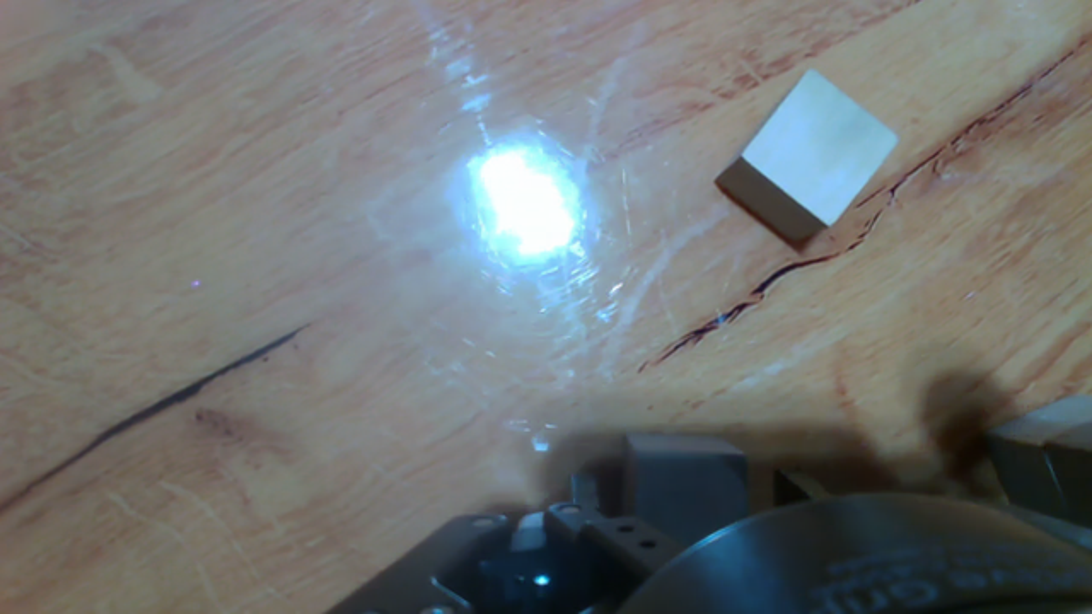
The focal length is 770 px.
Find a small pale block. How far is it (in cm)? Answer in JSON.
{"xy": [813, 156], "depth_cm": 19.9}
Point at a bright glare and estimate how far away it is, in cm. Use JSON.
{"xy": [529, 190], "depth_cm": 22.9}
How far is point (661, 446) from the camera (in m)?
0.197
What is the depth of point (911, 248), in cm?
22.9
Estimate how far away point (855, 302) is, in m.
0.229
